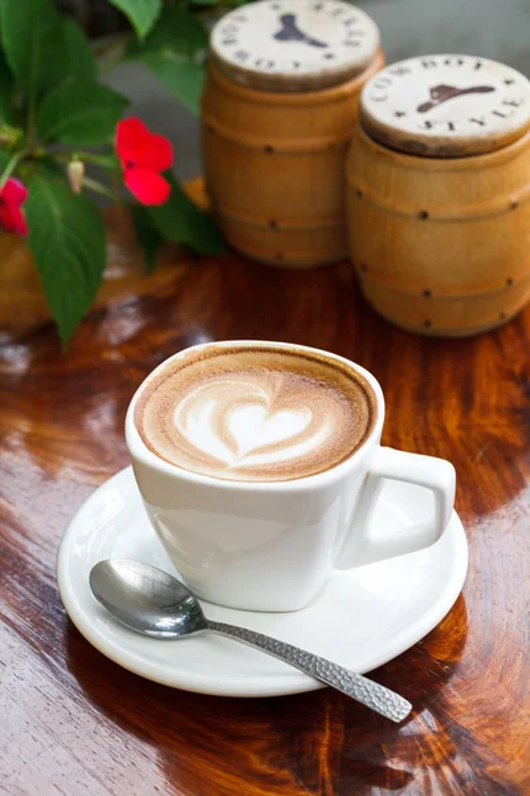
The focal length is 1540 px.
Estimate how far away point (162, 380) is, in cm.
57.5
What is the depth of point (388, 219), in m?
0.72
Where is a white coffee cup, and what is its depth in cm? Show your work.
Pixel: (282, 516)
Opposite edges: (153, 524), (452, 503)
Size in the image = √((452 − 153)² + (524 − 503)²) = 300 px
True size ≈ 10.6 cm
Distance from the camera = focal length × true size ÷ size in the image = 1540 × 10.6 ÷ 300 = 54.4 cm
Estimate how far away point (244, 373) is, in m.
0.58
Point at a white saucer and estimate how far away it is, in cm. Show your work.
Pixel: (323, 626)
Opposite edges: (61, 595), (451, 606)
Size in the image = √((451 − 61)² + (606 − 595)²) = 390 px
True size ≈ 14.3 cm
Distance from the camera = focal length × true size ÷ size in the image = 1540 × 14.3 ÷ 390 = 56.5 cm
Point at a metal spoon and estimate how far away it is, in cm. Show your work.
Pixel: (186, 617)
Opposite edges: (90, 572), (411, 707)
Size in the image = √((411 − 90)² + (707 − 572)²) = 348 px
True size ≈ 12.7 cm
Distance from the camera = focal length × true size ÷ size in the image = 1540 × 12.7 ÷ 348 = 56.2 cm
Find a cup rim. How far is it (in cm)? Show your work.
Pixel: (252, 486)
Opposite edges: (125, 435), (382, 419)
Size in the image = √((382 − 125)² + (435 − 419)²) = 257 px
True size ≈ 9.0 cm
Distance from the camera = focal length × true size ÷ size in the image = 1540 × 9.0 ÷ 257 = 53.9 cm
